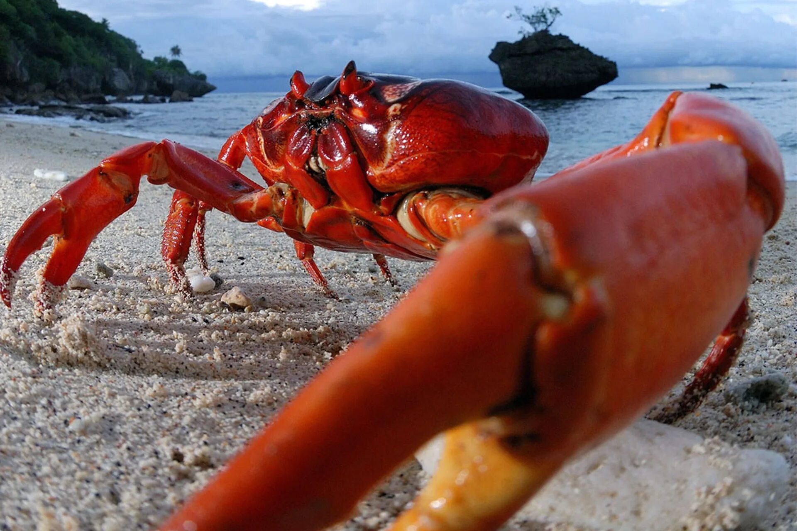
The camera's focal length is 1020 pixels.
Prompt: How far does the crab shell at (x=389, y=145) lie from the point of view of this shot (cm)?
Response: around 30.4 cm

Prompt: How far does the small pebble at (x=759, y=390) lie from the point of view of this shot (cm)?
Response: around 29.7 cm

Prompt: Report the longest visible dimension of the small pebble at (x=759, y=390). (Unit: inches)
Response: around 0.7 in

